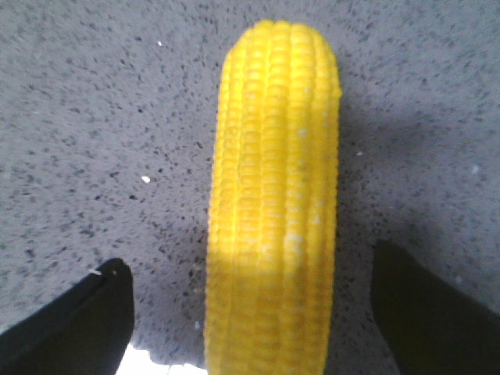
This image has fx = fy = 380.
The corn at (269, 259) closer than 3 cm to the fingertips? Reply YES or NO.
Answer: YES
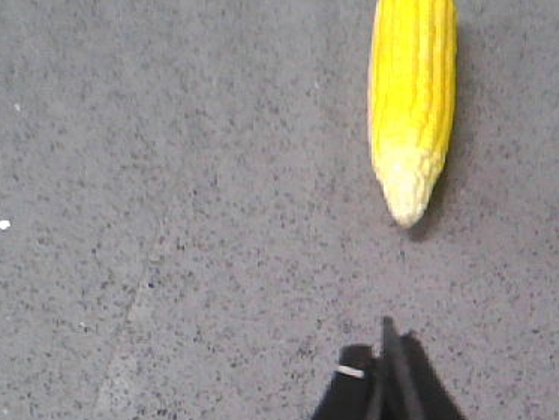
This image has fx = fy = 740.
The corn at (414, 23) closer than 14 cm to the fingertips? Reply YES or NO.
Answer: NO
